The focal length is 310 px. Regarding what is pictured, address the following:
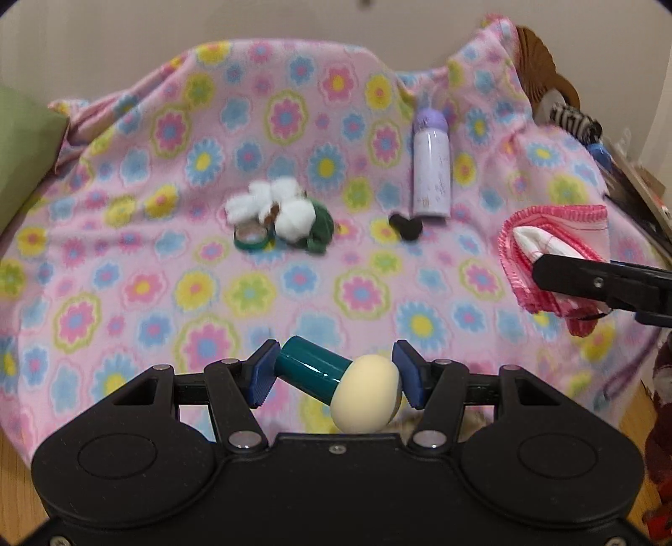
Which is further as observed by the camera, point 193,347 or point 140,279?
point 140,279

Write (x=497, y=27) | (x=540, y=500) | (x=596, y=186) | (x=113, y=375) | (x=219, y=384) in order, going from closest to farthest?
(x=540, y=500) < (x=219, y=384) < (x=113, y=375) < (x=596, y=186) < (x=497, y=27)

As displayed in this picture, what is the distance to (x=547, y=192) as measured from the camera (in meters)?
0.37

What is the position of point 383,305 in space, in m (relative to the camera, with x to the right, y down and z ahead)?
(0.053, 0.037, 0.359)

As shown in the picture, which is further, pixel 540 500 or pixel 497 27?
pixel 497 27

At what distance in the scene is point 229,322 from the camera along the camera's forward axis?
0.31 m

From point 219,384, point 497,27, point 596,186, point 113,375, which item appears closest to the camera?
point 219,384

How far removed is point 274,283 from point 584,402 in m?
0.43

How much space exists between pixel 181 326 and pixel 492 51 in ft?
2.04

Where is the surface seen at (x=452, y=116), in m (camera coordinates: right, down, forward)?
(0.201, -0.276, 0.473)

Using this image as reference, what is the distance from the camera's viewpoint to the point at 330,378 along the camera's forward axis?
0.12m

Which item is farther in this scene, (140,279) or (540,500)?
(140,279)

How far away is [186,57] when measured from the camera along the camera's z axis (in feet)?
1.11

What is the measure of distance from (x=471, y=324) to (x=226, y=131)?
1.405ft

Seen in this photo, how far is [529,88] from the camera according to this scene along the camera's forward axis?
51.0cm

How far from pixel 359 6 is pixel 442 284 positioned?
1.538ft

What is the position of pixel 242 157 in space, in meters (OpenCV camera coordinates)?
(-0.141, -0.171, 0.423)

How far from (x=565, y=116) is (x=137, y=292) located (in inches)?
27.02

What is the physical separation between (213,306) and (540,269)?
0.31 meters

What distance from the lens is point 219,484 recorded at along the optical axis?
45 mm

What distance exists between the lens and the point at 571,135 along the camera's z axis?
37.1cm

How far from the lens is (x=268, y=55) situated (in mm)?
369

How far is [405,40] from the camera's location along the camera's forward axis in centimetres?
42.6
